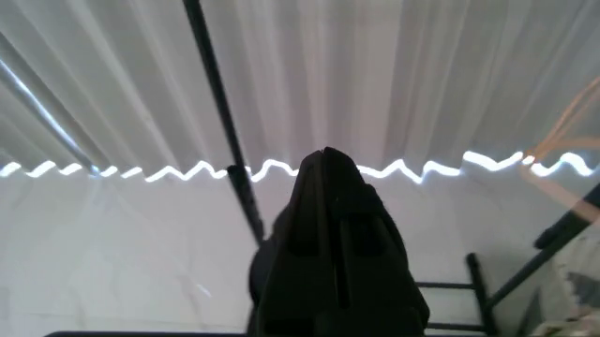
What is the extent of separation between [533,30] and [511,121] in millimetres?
441

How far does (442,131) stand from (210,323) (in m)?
1.189

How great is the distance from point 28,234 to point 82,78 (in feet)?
2.725

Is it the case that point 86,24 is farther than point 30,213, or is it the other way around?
point 30,213

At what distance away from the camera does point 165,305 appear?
1.166 metres

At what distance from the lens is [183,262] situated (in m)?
1.266

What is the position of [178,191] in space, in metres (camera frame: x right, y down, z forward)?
(-0.581, 0.112, 1.482)

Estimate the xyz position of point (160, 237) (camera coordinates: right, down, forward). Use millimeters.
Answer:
(-608, 305, 1345)

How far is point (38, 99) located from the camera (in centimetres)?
121.8

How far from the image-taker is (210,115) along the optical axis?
1254mm

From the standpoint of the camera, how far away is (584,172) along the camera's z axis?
137.0 centimetres

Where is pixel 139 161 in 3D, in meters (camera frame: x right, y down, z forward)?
(-0.775, -0.034, 1.483)

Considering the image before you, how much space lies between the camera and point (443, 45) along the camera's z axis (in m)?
0.961

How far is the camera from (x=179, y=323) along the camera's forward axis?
112.2 centimetres

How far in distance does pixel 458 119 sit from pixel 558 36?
389 millimetres

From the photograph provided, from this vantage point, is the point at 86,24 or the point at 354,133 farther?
the point at 354,133

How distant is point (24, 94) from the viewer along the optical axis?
3.932ft

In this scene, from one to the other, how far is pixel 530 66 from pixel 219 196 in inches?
51.78

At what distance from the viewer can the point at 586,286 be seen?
0.835 metres

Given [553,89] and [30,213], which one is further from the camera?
[30,213]

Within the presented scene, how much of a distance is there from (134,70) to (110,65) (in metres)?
0.077
